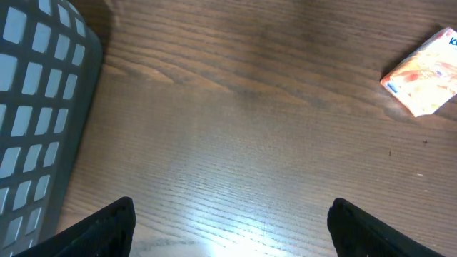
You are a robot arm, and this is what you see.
the grey lattice basket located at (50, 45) lateral position vs fingertips (cm; use signs: + is left): 15.5
Camera frame vertical offset sign from the tool axis for the grey lattice basket: up
camera depth of the grey lattice basket (cm): 19.8
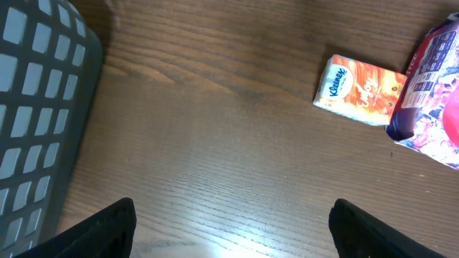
the orange pack lateral position vs fingertips (cm; use signs: + is left): -12.8
camera depth of the orange pack (cm): 22.9
